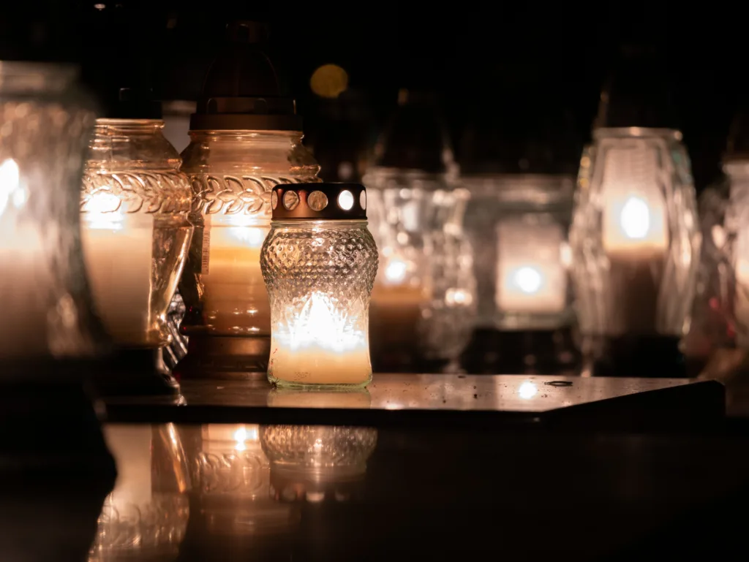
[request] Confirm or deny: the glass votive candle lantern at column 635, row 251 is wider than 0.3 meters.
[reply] no
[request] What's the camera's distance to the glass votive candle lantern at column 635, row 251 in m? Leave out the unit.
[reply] 1.93
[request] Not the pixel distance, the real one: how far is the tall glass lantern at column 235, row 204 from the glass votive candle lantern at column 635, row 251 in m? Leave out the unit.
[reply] 0.58
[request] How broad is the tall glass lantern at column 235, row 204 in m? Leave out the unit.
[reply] 0.08
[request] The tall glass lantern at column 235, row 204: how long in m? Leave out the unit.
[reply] 0.24
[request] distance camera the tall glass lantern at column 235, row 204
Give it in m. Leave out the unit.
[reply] 1.45
